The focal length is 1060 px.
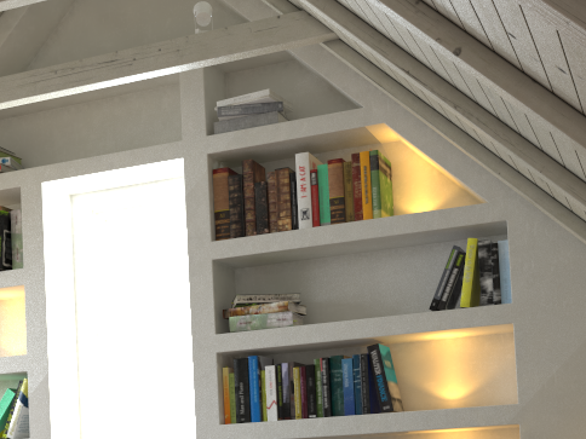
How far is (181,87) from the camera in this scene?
4.00 meters

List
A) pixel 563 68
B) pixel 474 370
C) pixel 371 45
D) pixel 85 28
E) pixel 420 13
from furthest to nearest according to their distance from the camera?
1. pixel 85 28
2. pixel 474 370
3. pixel 371 45
4. pixel 420 13
5. pixel 563 68

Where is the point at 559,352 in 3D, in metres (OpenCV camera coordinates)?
(0.83, 0.41, 3.33)

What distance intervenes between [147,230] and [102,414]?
0.76m

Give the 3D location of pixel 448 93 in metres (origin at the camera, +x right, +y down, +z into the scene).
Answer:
(0.35, -0.27, 2.48)

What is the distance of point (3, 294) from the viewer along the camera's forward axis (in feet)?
13.9

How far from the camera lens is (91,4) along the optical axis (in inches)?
176

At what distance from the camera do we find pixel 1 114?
4.45 m

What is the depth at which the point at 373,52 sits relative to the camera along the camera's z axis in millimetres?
2603

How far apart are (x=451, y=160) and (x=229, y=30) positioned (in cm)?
83

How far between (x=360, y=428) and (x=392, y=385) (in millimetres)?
202

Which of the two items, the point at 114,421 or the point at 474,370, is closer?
the point at 474,370

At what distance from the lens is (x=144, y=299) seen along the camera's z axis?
4291mm

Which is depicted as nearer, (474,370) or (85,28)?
(474,370)

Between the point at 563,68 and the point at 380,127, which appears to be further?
the point at 380,127

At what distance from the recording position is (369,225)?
3636mm

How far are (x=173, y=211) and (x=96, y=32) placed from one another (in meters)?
0.78

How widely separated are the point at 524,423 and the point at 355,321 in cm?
66

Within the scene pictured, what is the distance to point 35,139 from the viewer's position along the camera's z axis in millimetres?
4434

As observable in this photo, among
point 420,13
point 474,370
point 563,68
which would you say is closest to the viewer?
point 563,68

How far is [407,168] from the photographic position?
3846 millimetres

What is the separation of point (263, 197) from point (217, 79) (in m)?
0.53

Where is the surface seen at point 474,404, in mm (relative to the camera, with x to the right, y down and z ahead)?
(616, 623, 3582)
